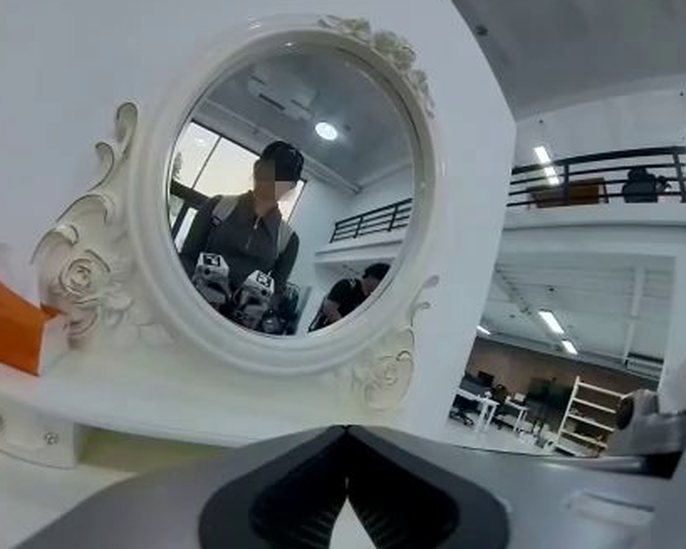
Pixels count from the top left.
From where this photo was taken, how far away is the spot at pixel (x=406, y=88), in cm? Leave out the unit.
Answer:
48.5
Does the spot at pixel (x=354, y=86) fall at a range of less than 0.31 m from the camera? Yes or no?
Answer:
no
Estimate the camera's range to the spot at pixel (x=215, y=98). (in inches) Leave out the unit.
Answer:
14.5
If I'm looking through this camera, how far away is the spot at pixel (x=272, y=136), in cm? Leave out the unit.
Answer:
43.6
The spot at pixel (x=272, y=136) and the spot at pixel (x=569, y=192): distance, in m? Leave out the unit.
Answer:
3.493
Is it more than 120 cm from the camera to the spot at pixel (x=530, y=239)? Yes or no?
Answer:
yes
